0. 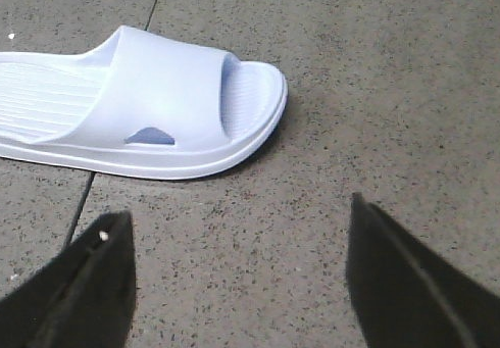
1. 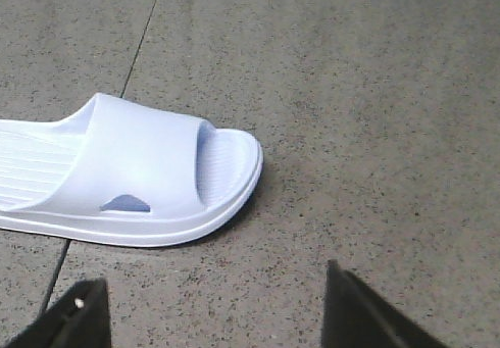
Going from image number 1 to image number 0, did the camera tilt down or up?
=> Down
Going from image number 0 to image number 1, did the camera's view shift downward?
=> No
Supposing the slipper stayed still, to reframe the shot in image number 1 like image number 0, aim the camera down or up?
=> Down
